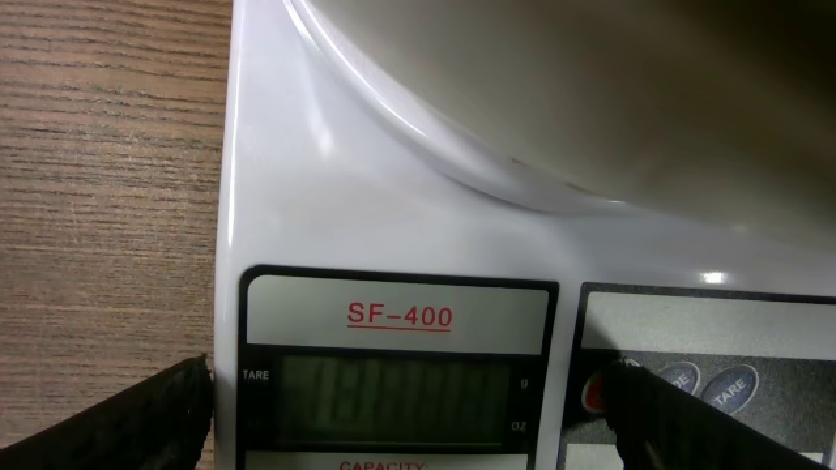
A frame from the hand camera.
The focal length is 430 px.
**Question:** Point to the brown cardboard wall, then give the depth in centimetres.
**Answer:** Not in view.

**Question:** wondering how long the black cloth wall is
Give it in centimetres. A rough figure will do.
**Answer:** Black cloth wall not found.

